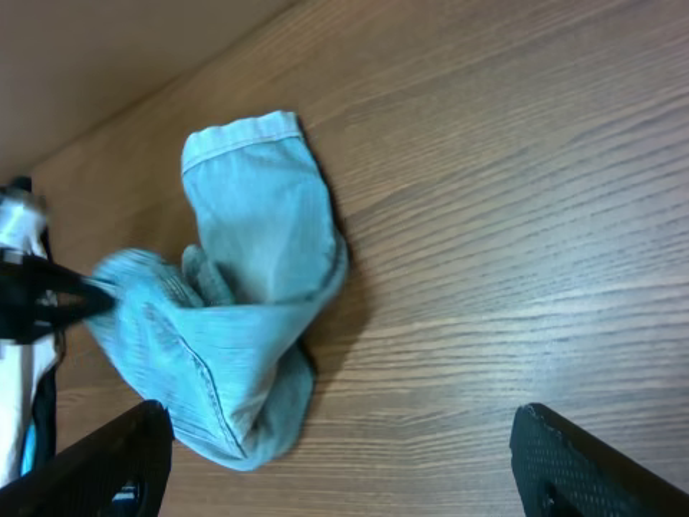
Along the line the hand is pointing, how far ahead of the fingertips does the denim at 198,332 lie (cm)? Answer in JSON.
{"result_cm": 23.0}
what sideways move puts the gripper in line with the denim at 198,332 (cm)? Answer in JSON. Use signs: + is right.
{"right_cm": -11.1}
